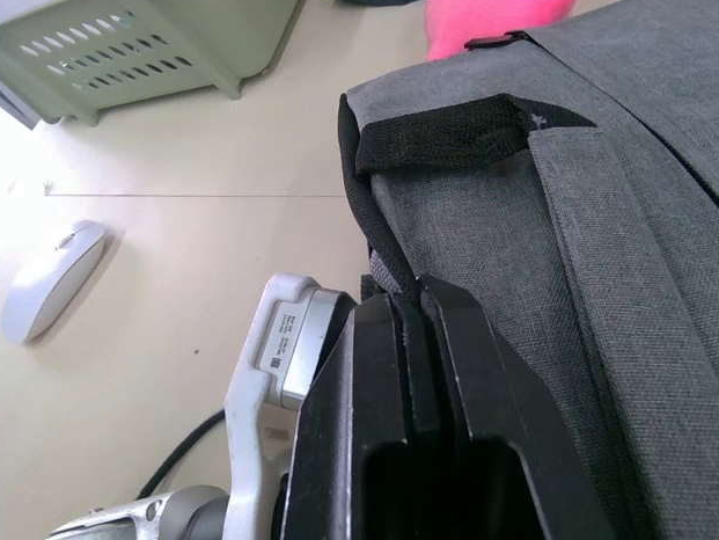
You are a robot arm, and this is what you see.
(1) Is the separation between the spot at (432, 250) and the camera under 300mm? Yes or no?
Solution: yes
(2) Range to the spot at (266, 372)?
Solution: about 124mm
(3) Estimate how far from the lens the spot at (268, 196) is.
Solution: about 314mm
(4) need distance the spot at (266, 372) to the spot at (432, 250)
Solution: about 55mm
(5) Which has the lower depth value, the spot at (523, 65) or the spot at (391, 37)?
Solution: the spot at (523, 65)
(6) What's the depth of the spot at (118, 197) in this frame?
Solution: about 389mm
